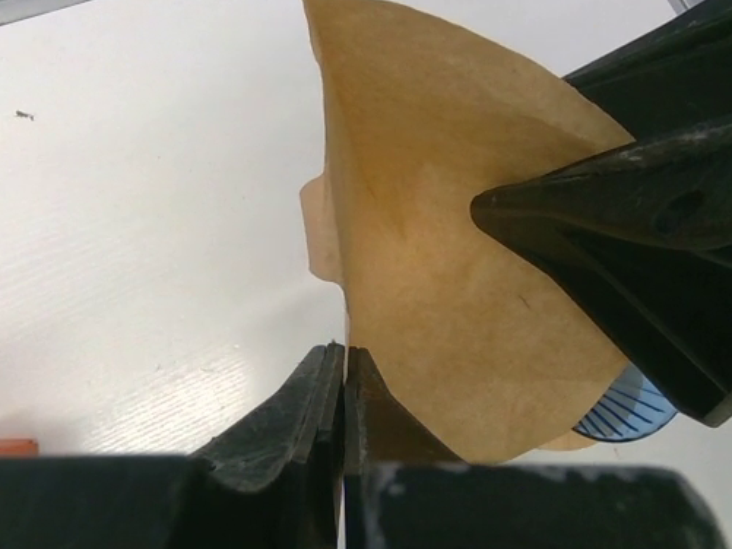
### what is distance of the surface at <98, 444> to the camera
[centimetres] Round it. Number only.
35

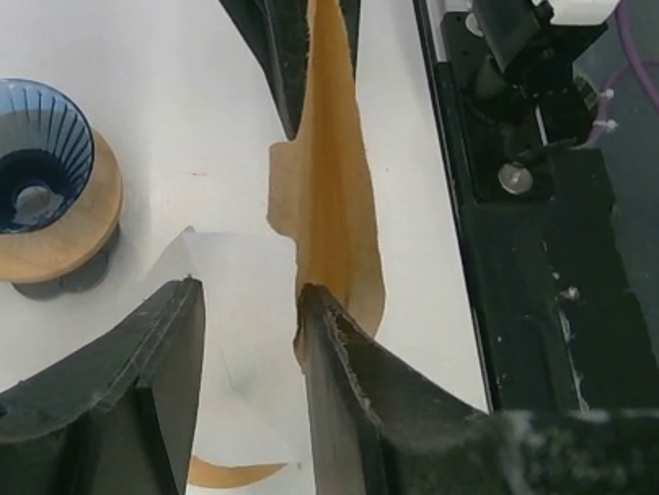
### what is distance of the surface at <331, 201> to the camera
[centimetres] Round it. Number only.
12

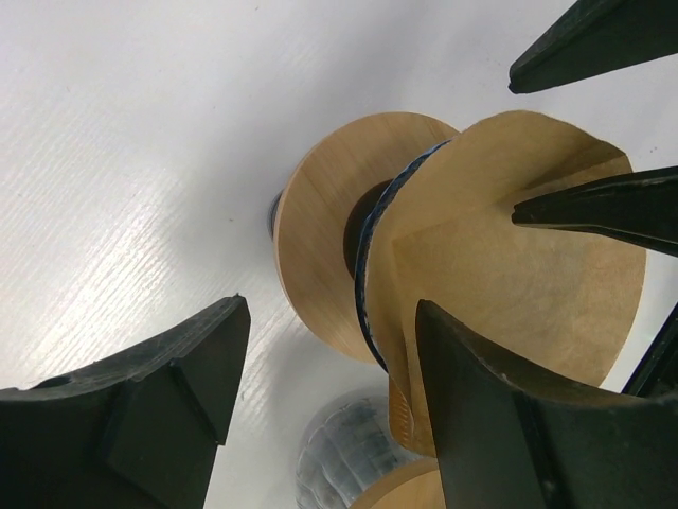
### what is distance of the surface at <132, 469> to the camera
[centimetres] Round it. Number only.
7

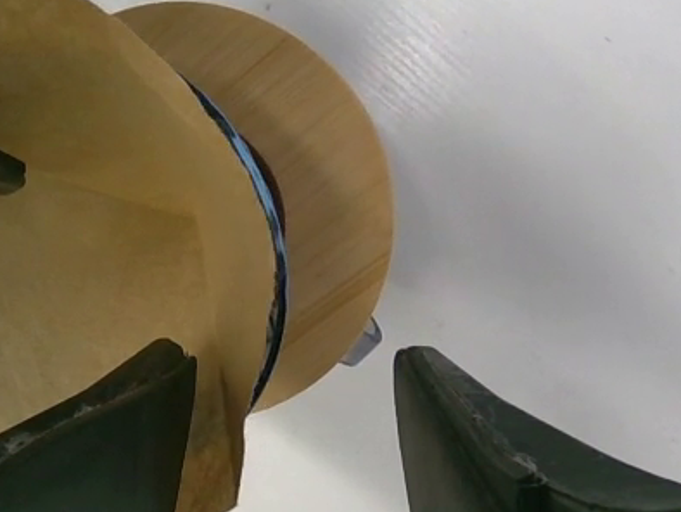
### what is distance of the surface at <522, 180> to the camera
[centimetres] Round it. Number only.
27

